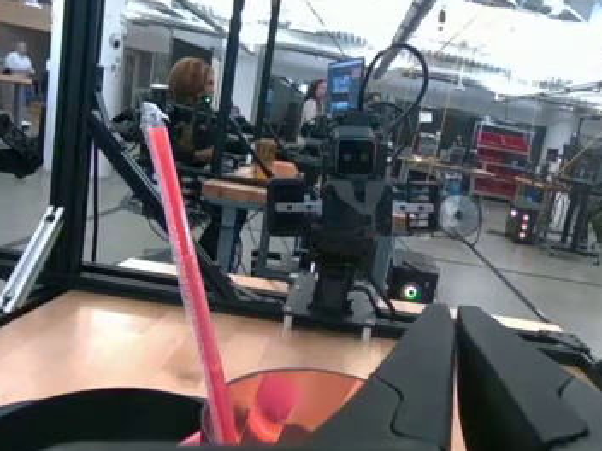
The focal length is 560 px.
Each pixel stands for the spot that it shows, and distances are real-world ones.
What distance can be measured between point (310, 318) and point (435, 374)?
2.355ft

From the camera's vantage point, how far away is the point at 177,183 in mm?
208

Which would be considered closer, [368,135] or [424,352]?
[424,352]

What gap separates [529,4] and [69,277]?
500.1 centimetres

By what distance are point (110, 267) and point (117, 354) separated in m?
0.271

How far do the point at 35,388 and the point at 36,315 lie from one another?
0.200 meters

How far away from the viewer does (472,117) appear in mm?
5116

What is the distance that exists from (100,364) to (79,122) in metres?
0.334

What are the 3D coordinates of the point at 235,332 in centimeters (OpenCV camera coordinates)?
(-8.3, 14.1, 75.0)

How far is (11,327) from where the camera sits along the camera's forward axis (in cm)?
69.4

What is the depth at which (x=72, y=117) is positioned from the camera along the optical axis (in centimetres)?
77.9

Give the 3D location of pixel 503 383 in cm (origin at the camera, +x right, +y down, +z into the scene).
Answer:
(2.6, 2.1, 6.8)

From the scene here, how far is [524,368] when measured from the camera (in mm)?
72

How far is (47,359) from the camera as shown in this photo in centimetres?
61.6

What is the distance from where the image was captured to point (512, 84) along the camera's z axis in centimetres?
497.5

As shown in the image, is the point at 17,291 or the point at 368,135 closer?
the point at 368,135

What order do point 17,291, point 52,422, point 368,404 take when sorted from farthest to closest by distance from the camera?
point 17,291, point 52,422, point 368,404

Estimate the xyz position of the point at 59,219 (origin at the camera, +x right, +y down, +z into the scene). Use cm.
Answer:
(-31.7, -0.7, 80.2)

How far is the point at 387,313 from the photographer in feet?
2.705

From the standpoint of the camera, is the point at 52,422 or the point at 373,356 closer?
the point at 52,422

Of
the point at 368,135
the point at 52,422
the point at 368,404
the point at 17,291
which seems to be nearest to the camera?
the point at 368,404

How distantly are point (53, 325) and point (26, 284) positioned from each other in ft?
0.261

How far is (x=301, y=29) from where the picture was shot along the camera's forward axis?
204.12 inches
